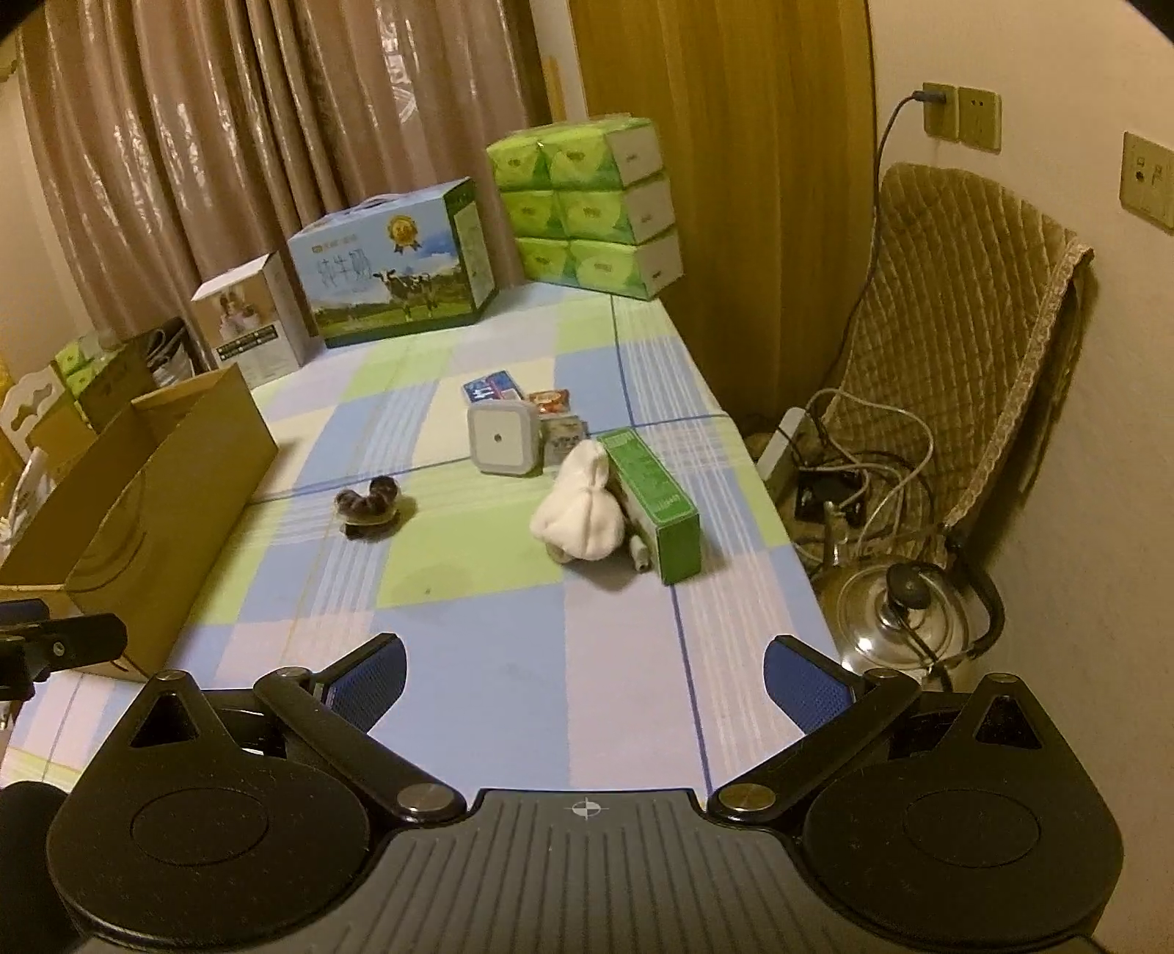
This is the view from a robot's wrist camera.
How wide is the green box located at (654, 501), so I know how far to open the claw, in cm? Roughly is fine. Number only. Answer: 4
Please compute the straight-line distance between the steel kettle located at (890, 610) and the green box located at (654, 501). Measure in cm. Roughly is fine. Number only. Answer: 30
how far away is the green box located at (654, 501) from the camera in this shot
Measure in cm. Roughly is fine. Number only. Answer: 36
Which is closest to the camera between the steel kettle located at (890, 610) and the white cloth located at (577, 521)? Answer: white cloth
